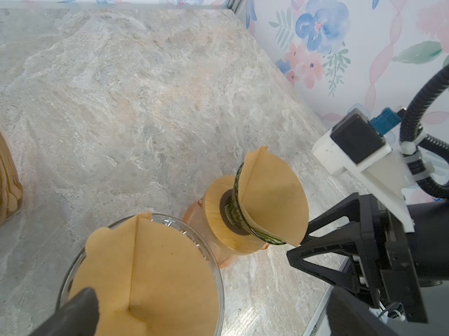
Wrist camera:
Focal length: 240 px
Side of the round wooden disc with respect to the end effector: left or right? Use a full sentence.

The round wooden disc is positioned to the gripper's right.

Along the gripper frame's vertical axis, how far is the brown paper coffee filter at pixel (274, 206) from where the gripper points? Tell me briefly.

Move the gripper 0.076 m down.

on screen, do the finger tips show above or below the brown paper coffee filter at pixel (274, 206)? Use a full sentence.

In the photo, the finger tips are below the brown paper coffee filter at pixel (274, 206).

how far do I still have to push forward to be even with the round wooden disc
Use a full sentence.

In the gripper's forward direction, the gap from the tips to the round wooden disc measures 0.161 m.

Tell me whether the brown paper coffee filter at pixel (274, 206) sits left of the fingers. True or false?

False

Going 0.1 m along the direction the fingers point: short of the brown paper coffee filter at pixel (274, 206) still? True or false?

True

